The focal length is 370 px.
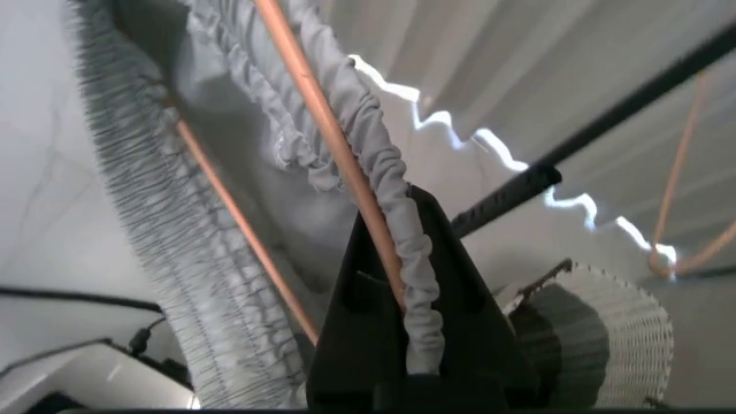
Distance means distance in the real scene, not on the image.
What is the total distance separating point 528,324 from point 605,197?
57.3 cm

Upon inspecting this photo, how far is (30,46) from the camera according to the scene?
112.9 centimetres

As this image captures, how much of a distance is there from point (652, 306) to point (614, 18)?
2.199 feet

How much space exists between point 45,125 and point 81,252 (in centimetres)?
40.7

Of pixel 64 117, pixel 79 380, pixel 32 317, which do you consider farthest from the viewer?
pixel 64 117

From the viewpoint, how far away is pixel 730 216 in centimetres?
113.1

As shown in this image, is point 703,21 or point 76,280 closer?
point 703,21

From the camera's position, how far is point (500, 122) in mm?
1277

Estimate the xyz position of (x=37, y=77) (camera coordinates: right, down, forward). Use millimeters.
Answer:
(-989, -395, 1103)

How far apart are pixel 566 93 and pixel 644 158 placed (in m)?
0.312

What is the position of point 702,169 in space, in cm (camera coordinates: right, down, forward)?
(95.5, -11.1, 104.1)

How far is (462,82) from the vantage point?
3.890 feet

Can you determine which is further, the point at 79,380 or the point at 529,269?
the point at 529,269

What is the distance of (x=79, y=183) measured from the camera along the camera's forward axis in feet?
3.385

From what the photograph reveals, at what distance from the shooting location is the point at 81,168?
1.046m

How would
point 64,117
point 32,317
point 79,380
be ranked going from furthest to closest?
point 64,117
point 32,317
point 79,380

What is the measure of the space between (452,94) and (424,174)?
283 millimetres

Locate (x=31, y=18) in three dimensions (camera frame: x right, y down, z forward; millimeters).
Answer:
(-1056, -600, 1159)

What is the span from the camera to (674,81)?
323mm

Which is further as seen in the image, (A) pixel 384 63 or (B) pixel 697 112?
(A) pixel 384 63

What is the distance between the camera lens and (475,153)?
4.555ft

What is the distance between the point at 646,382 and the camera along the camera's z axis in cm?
76.5

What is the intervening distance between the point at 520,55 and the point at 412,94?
42.6 centimetres
